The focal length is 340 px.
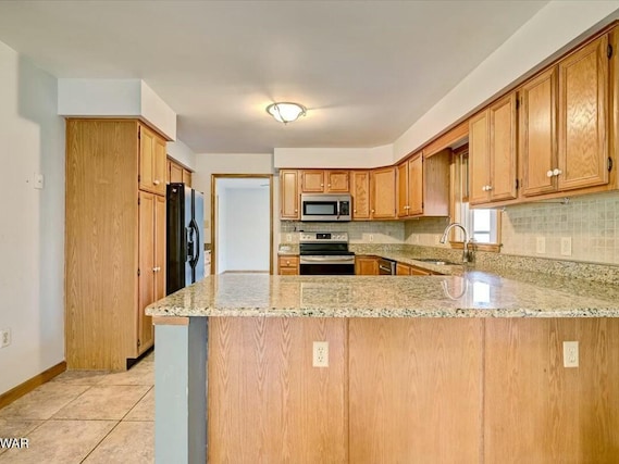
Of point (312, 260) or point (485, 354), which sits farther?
point (312, 260)

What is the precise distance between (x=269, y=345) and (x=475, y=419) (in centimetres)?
94

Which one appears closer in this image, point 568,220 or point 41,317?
point 568,220

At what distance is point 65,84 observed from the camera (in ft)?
8.84

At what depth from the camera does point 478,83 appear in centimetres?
252

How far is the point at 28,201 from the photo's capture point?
2.37 m

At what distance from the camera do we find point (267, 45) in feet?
7.21

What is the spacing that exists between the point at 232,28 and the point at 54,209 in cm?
199

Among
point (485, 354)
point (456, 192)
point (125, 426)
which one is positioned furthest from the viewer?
point (456, 192)

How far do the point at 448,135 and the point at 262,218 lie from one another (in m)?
6.56

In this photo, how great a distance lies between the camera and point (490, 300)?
1366 mm

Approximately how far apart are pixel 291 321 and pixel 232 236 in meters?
7.96

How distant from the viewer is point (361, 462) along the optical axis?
4.87 ft

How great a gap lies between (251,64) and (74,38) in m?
1.13

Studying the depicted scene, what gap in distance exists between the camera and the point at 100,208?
110 inches

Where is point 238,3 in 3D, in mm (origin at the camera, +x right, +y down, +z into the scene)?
(-378, -1217, 1802)

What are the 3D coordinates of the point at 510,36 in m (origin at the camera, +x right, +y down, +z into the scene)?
(1.22, -1.19, 2.13)

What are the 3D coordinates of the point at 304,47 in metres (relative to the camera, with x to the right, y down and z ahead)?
(-0.04, -1.21, 2.23)

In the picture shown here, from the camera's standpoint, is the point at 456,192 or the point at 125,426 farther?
the point at 456,192

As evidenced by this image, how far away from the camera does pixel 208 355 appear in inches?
57.7

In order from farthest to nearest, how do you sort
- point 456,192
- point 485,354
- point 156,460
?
point 456,192
point 485,354
point 156,460

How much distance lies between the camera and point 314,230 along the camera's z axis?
5.25 meters

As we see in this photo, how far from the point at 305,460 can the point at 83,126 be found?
9.76ft
